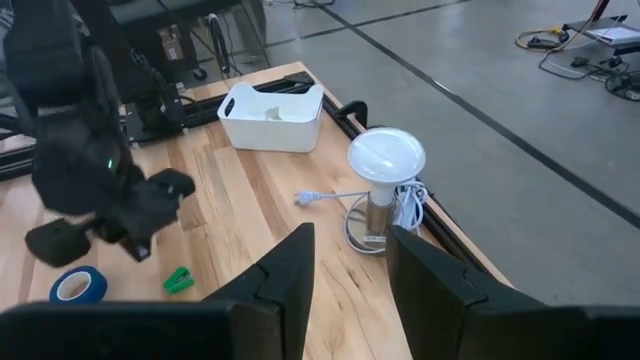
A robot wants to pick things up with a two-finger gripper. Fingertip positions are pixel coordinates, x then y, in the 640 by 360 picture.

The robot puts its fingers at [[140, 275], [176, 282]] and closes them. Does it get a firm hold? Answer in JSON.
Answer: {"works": false, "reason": "finger_hits_object"}

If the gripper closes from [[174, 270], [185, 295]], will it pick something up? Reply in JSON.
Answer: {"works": true}

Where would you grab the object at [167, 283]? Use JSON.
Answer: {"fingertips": [[156, 298], [202, 269]]}

